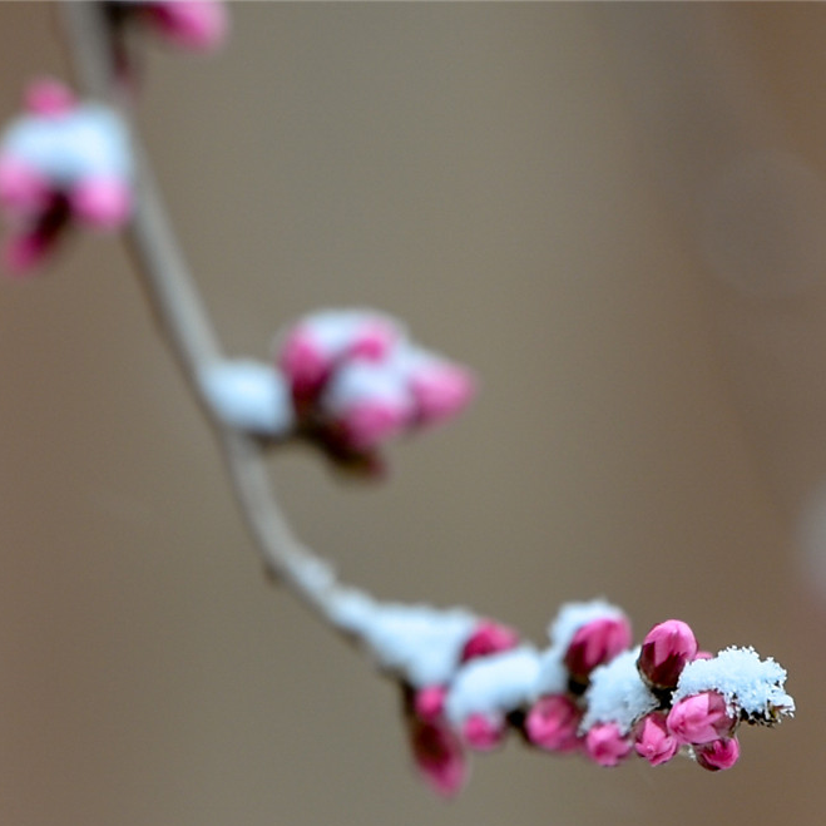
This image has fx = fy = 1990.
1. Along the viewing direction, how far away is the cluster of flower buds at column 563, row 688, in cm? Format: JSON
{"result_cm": 17.2}
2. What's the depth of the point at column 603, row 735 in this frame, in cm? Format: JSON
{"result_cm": 16.0}
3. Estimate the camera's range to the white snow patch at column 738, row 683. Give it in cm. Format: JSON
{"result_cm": 14.5}
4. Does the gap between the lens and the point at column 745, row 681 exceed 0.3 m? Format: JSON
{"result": false}
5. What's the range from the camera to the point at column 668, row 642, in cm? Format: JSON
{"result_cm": 15.0}
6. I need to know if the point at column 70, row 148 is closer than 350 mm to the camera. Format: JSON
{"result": true}
